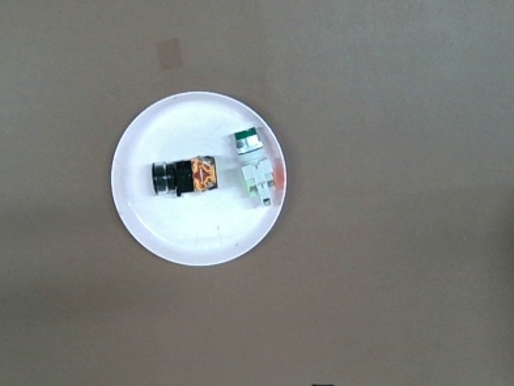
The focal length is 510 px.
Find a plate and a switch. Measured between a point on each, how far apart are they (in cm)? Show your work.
Plate: at (178, 233), depth ≈ 55.9 cm
Switch: at (254, 164), depth ≈ 51.5 cm
Difference across the image ≈ 10.7 cm
Depth difference = 55.9 - 51.5 = 4.4 cm
Straight-line distance = √(difference across the image² + depth difference²) = √(10.7² + 4.4²) = 11.6 cm
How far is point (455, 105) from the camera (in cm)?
53.2
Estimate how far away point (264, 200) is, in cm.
52.4
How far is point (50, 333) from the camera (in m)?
0.585
